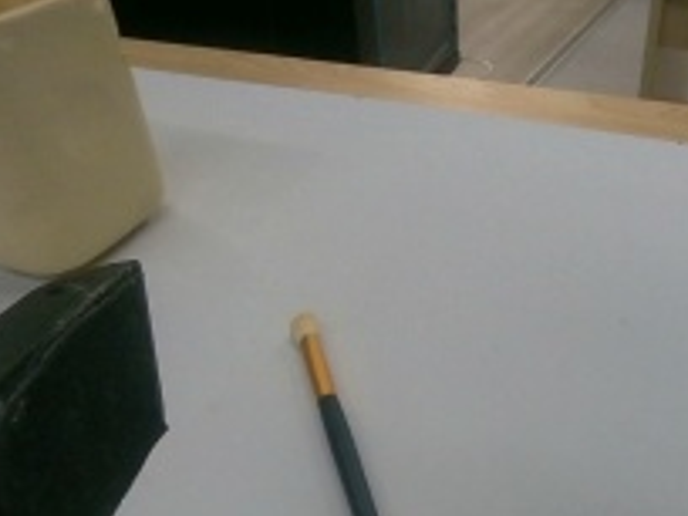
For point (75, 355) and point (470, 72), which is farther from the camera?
Point (470, 72).

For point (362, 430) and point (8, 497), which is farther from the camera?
Point (362, 430).

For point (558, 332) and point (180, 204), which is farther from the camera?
Point (180, 204).

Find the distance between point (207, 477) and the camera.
Around 24 centimeters.

